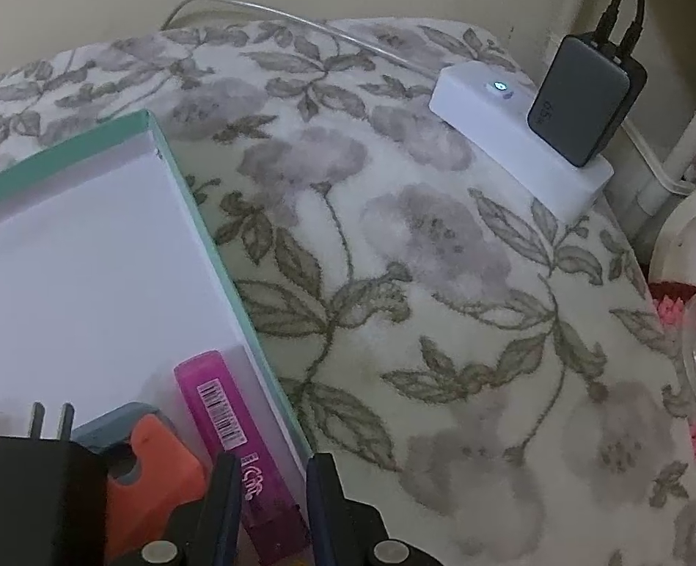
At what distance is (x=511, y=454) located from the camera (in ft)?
0.541

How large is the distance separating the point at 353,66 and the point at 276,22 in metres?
0.090

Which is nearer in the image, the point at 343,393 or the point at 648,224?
the point at 343,393

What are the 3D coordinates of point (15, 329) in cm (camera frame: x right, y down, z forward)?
(-14.9, 1.7, 16.3)

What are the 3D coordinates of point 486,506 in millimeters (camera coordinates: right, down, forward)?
(56, 82, 153)

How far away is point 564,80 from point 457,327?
139 mm

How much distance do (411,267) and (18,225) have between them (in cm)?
20.4

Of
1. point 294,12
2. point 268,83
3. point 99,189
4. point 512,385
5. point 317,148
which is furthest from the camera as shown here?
point 294,12

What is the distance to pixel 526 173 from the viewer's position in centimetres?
24.3

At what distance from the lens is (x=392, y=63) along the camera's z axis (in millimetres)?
300

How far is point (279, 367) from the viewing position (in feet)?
0.565

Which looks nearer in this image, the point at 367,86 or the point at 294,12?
the point at 367,86

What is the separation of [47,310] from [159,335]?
59 millimetres

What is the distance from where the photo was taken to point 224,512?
0.274ft

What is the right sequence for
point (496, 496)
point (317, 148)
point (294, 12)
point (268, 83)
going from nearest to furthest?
1. point (496, 496)
2. point (317, 148)
3. point (268, 83)
4. point (294, 12)

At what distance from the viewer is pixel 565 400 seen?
180 mm

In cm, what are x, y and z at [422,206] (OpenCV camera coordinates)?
(3.8, -3.9, 22.6)

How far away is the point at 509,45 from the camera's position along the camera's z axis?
0.408 metres

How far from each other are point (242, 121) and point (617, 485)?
27.0 centimetres

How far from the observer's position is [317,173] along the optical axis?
0.753 feet

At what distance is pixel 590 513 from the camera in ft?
0.506

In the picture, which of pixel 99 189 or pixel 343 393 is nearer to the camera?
pixel 343 393

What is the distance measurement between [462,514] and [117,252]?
0.612 feet
